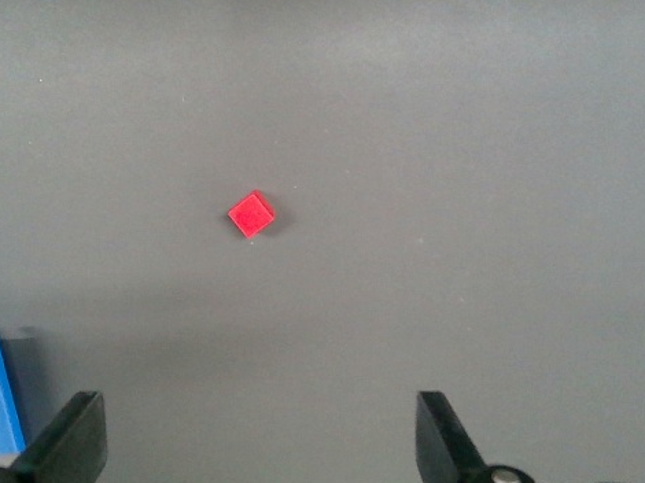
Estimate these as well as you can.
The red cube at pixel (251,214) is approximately 4 cm in width.
